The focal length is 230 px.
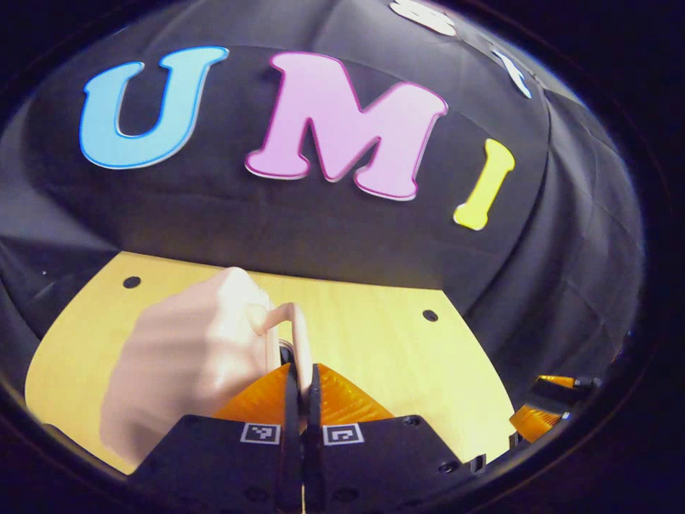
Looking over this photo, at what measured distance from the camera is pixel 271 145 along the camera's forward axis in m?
0.347

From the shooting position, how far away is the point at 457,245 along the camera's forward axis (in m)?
0.620

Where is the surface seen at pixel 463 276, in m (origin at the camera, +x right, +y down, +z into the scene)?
(0.432, 0.075, 0.727)

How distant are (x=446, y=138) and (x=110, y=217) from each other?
2.788 ft

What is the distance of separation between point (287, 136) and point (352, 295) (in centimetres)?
48.2

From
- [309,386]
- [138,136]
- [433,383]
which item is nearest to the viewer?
[309,386]

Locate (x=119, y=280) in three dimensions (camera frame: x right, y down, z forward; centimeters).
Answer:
(-58.3, 7.1, 38.5)

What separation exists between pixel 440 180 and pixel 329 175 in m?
0.265

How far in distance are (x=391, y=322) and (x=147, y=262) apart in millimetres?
724

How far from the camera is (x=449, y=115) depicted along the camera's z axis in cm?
37.5

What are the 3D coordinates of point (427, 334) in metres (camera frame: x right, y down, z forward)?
(0.240, 0.235, 0.566)

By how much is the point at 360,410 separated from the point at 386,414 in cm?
1.2

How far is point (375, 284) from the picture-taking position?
0.676 metres

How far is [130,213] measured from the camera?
36.0 cm

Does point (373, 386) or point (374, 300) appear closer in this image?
point (373, 386)

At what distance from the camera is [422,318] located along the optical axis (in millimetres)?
626

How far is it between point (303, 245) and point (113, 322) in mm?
508

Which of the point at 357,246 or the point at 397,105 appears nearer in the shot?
the point at 397,105

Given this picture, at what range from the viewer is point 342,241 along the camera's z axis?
545 millimetres

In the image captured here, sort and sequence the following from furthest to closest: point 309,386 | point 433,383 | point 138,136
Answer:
point 433,383
point 138,136
point 309,386

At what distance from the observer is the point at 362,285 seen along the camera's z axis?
0.690m

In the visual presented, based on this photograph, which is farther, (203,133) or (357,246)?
(357,246)

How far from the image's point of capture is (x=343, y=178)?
42.7cm
